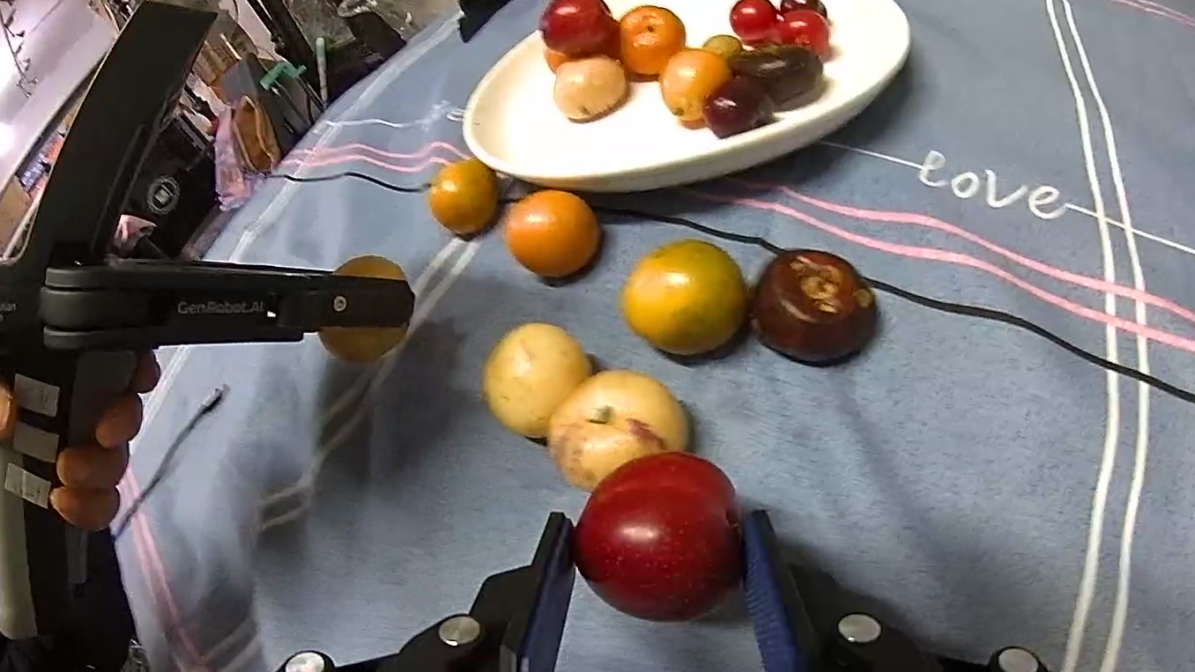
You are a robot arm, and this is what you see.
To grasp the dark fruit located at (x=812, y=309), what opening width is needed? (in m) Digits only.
0.041
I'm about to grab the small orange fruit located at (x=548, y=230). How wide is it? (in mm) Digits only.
38
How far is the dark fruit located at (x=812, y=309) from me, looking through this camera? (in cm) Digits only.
16.4
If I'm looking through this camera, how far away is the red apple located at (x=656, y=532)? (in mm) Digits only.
104
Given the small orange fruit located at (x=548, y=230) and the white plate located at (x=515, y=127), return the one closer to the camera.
small orange fruit
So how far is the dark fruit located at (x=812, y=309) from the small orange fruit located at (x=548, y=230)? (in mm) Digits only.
111
